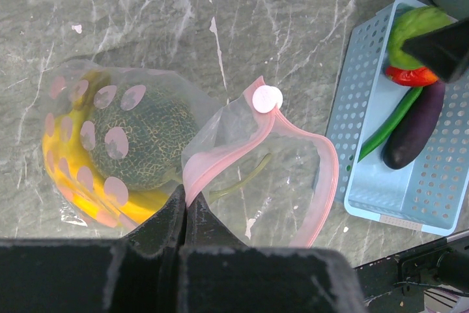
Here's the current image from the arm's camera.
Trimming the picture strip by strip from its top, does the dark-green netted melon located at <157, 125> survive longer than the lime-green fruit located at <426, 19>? yes
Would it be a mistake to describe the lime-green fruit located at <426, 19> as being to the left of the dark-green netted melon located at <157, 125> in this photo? yes
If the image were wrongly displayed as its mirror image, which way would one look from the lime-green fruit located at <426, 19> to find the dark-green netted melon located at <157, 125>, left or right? right
